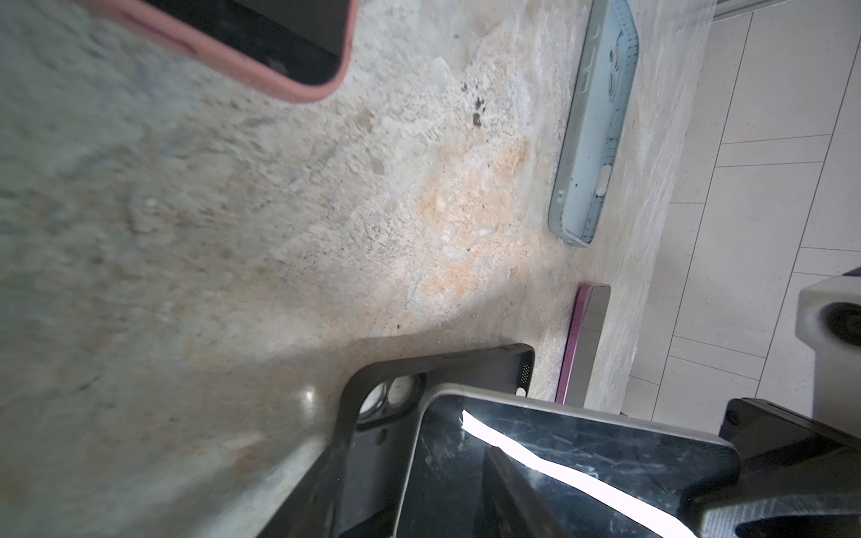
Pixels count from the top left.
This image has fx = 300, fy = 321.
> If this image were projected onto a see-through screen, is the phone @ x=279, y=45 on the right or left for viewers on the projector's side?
left
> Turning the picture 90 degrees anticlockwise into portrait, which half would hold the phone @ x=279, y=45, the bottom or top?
bottom
